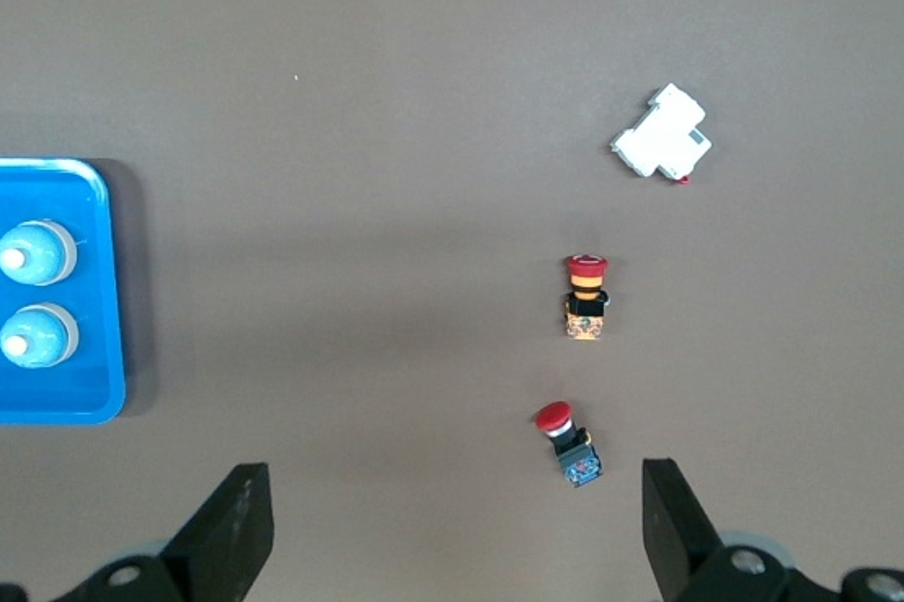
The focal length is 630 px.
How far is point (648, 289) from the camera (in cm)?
62.1
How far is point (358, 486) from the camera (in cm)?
66.0
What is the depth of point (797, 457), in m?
0.643
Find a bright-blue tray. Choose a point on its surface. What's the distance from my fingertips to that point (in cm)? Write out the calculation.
Where the fingertips would meet: at (456, 472), depth ≈ 16.4 cm
Bright-blue tray: at (79, 390), depth ≈ 64.6 cm
Forward = object depth - fingertip depth = 64.6 - 16.4 = 48.2 cm
Right of the fingertips ≈ -42.2 cm
Down from the fingertips ≈ 9.3 cm
Total distance = √(forward² + right² + down²) = √(48.2² + (-42.2)² + 9.3²) = 64.7 cm
